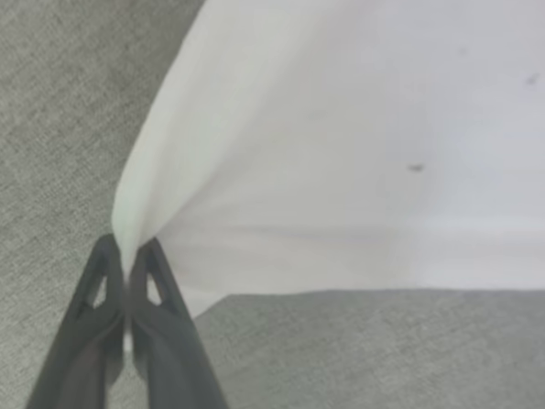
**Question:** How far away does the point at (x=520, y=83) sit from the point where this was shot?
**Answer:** About 118 mm.

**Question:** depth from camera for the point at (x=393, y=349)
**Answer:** About 145 mm.

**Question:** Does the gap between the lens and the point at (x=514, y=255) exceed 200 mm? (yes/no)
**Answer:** No.

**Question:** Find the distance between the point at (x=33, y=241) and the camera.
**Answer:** About 127 mm.

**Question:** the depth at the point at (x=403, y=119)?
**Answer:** About 120 mm.

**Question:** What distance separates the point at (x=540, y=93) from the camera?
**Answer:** About 119 mm.

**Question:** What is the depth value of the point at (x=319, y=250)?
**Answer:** About 130 mm.

